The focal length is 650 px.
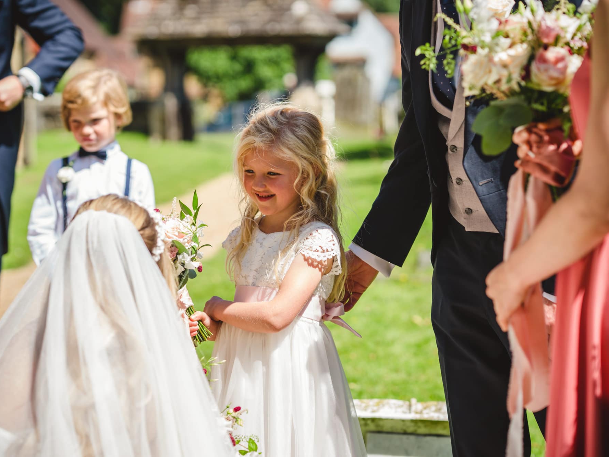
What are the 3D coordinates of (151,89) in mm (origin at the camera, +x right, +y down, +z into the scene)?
(-8393, -7602, 35849)

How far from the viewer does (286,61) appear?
40.0m

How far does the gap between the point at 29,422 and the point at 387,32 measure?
1539 inches

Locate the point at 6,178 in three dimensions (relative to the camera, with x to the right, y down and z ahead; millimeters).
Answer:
(-1553, -261, 3398)

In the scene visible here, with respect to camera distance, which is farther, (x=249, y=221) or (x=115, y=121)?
(x=115, y=121)

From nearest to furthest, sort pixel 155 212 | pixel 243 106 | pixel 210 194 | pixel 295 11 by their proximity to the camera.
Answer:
pixel 155 212, pixel 210 194, pixel 295 11, pixel 243 106

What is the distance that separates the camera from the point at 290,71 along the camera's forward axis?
132 ft

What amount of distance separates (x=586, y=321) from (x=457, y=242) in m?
0.87

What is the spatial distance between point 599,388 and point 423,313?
4.70 m

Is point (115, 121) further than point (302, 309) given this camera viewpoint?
Yes

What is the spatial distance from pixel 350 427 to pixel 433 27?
1576 mm

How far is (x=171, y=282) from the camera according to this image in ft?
7.24

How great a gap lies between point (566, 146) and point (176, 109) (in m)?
17.7

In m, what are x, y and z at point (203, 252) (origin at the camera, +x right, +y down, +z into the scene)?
(-1.25, 0.29, 8.08)

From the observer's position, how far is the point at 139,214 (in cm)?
207

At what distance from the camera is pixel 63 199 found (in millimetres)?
3712

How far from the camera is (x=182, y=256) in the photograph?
249 cm

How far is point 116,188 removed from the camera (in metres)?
3.74

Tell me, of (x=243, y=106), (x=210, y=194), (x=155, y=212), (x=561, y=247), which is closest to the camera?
(x=561, y=247)

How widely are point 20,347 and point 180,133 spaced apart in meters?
17.4

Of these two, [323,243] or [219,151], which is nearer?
[323,243]

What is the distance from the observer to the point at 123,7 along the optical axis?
47.7m

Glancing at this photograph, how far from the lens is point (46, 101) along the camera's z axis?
67.7 feet
